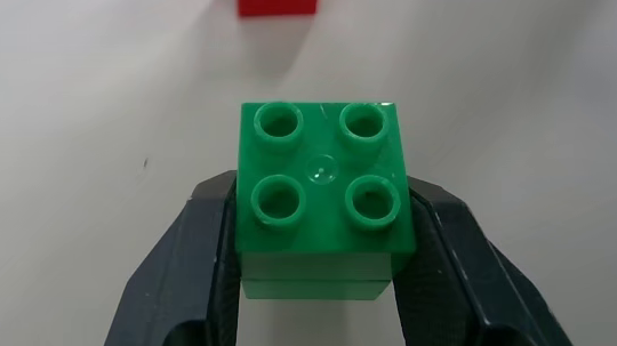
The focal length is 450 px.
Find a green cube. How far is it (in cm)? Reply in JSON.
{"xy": [323, 214], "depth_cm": 8.0}
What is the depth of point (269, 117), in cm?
8.8
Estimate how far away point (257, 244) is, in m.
0.08
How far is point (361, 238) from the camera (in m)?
0.08
